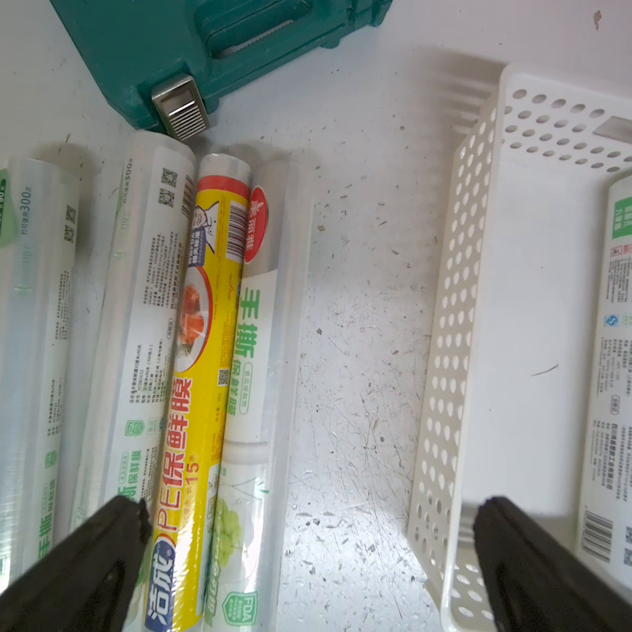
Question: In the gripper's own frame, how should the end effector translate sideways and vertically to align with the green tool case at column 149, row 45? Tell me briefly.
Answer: Shift 109 mm left and 133 mm up.

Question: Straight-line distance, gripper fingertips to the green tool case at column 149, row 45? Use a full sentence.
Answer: The distance from the fingertips to the green tool case at column 149, row 45 is 285 mm.

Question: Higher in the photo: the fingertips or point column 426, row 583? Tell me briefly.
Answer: In the photo, the fingertips appear higher than point column 426, row 583.

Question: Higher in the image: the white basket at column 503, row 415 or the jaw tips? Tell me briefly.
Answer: The white basket at column 503, row 415 is higher in the image.

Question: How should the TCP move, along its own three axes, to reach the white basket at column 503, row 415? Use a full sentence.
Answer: The gripper should go 159 mm right, 114 mm down and 162 mm forward.

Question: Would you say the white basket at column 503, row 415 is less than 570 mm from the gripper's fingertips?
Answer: Yes

